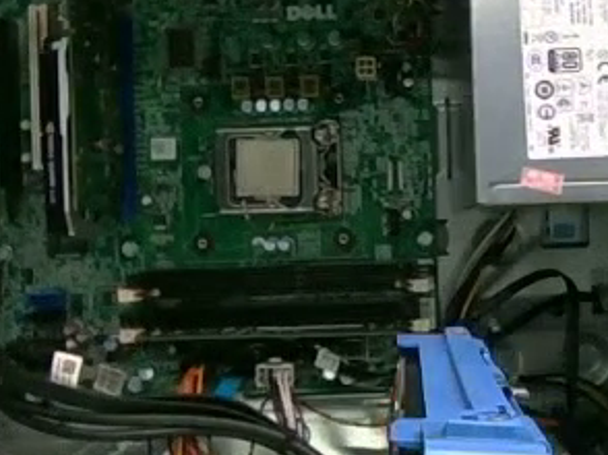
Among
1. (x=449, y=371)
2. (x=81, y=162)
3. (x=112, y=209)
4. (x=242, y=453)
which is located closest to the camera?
(x=449, y=371)

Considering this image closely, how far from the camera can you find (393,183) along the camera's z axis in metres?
0.43

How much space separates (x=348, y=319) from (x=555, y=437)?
0.394 ft

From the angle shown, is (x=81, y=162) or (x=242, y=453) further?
(x=242, y=453)

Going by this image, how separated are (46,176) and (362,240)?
15.8 centimetres

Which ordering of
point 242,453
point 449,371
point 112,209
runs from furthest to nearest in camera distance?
point 242,453 > point 112,209 > point 449,371

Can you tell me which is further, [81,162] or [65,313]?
[65,313]

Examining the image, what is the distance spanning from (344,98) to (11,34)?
0.582 ft

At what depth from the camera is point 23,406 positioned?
0.39 meters

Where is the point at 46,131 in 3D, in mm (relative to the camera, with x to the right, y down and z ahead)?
(-114, -43, 383)

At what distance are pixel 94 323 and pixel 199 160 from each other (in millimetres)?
103

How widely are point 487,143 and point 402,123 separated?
0.15 metres

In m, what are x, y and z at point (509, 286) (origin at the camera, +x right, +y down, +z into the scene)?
(0.105, 0.030, 0.407)

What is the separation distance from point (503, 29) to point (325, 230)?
6.94 inches

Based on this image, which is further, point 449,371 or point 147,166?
point 147,166

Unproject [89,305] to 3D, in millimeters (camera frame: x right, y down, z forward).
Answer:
(-112, 41, 452)

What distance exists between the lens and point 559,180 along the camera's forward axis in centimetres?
28.7

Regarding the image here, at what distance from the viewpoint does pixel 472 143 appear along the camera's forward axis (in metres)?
0.29

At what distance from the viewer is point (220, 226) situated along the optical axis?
17.51 inches

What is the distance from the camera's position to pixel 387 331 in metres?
0.43

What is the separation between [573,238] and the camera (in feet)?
1.42

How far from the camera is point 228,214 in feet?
1.46

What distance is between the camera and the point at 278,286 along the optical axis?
0.43m
